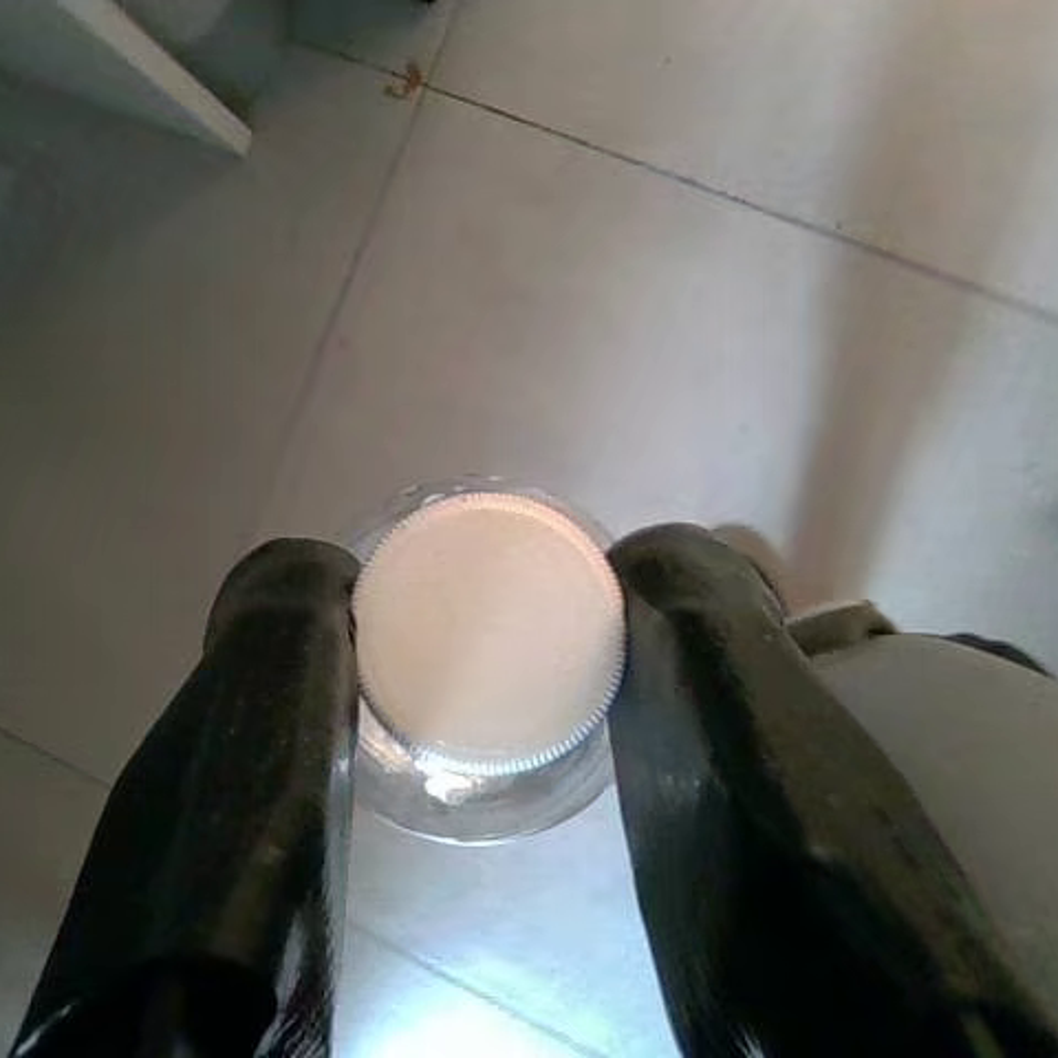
the white ribbed cap at <490, 618> distance from viewpoint: 89 millimetres
the white ribbed cap at <490, 618> width (real): 26 millimetres
